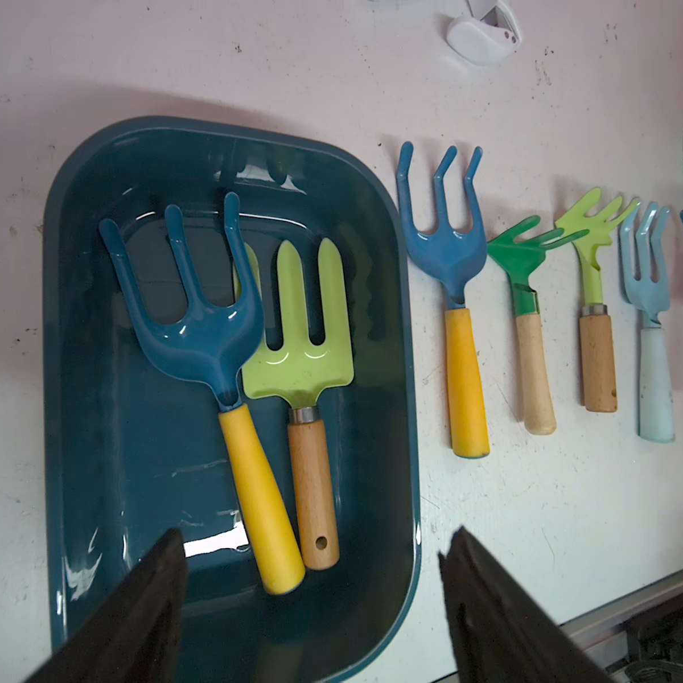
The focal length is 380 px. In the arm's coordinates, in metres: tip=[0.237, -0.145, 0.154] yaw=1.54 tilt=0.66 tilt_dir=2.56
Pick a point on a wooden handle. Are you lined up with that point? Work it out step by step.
Wooden handle: at (314, 490)
Spot straight below the gripper: (226, 451)
Error right in the picture ≈ 0.049 m
Error up in the picture ≈ -0.023 m
Picture right, in the arm's axes = (cos(yaw), sin(yaw)) = (cos(1.54), sin(1.54)) = (0.031, 1.000)
Picture up, in the arm's axes = (-sin(yaw), cos(yaw)) = (-1.000, 0.031)
Move = error right * picture right + error up * picture up = 0.049 * (0.031, 1.000) + (-0.023) * (-1.000, 0.031) = (0.025, 0.048) m
New position = tip + move = (0.237, -0.145) + (0.025, 0.048) = (0.262, -0.097) m
Length of the move = sqrt(0.025^2 + 0.048^2) = 0.054 m
Lined up (within 0.02 m)? 0.054 >= 0.02, so no
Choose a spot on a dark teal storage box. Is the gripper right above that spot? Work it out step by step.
Dark teal storage box: at (120, 472)
Spot straight below the gripper: (226, 451)
Error right in the picture ≈ -0.055 m
Error up in the picture ≈ -0.009 m
Picture right, in the arm's axes = (cos(yaw), sin(yaw)) = (cos(1.54), sin(1.54)) = (0.031, 1.000)
Picture up, in the arm's axes = (-sin(yaw), cos(yaw)) = (-1.000, 0.031)
Move = error right * picture right + error up * picture up = -0.055 * (0.031, 1.000) + (-0.009) * (-1.000, 0.031) = (0.007, -0.055) m
New position = tip + move = (0.237, -0.145) + (0.007, -0.055) = (0.244, -0.200) m
Length of the move = sqrt(0.007^2 + (-0.055)^2) = 0.055 m
Lined up (within 0.02 m)? 0.055 >= 0.02, so no
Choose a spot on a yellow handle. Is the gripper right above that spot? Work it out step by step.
Yellow handle: at (262, 499)
Spot straight below the gripper: (226, 451)
Error right in the picture ≈ 0.019 m
Error up in the picture ≈ -0.025 m
Picture right, in the arm's axes = (cos(yaw), sin(yaw)) = (cos(1.54), sin(1.54)) = (0.031, 1.000)
Picture up, in the arm's axes = (-sin(yaw), cos(yaw)) = (-1.000, 0.031)
Move = error right * picture right + error up * picture up = 0.019 * (0.031, 1.000) + (-0.025) * (-1.000, 0.031) = (0.026, 0.018) m
New position = tip + move = (0.237, -0.145) + (0.026, 0.018) = (0.263, -0.127) m
Length of the move = sqrt(0.026^2 + 0.018^2) = 0.032 m
Lined up (within 0.02 m)? 0.032 >= 0.02, so no
